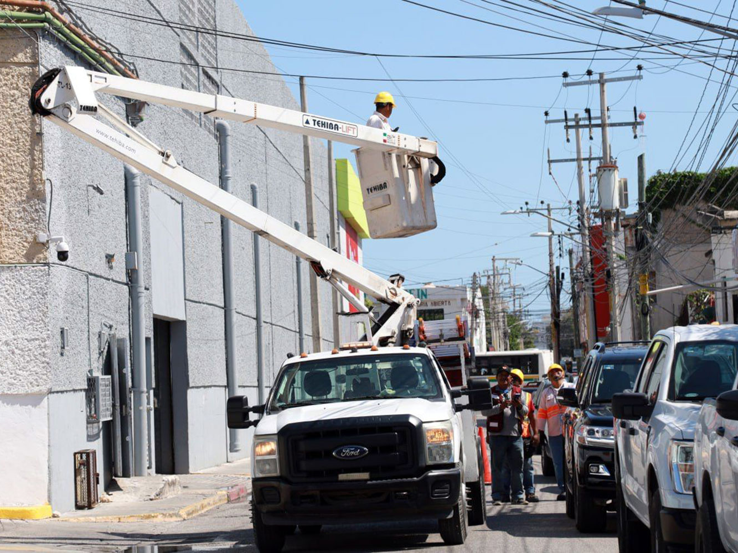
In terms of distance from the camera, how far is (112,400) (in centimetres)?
1885

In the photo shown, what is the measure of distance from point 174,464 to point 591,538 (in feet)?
43.4

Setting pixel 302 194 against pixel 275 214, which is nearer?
pixel 275 214

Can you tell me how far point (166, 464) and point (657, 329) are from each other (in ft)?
151

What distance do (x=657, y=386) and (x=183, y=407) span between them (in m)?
16.0

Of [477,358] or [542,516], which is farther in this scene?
[477,358]

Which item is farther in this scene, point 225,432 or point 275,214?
point 275,214

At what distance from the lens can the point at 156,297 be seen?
846 inches

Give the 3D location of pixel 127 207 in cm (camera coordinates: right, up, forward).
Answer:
(-429, 122, 1992)

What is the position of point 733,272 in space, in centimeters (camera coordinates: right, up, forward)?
(1382, 16, 4256)

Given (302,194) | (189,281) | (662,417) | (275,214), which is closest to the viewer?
(662,417)

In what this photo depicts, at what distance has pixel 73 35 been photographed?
1703 centimetres

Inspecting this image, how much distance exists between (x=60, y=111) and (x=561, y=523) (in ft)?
26.4

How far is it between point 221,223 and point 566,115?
26233mm

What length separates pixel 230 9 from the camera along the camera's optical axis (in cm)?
3132

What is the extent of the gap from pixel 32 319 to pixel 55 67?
3.75m

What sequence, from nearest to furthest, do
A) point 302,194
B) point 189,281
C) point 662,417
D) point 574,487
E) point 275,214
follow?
point 662,417 → point 574,487 → point 189,281 → point 275,214 → point 302,194

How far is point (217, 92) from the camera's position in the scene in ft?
96.0

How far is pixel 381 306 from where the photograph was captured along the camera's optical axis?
56.6ft

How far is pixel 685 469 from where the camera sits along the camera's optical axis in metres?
7.72

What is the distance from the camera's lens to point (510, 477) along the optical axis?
612 inches

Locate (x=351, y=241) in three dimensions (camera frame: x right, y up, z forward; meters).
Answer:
(-0.87, 1.70, 55.19)

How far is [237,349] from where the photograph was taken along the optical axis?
2926 centimetres
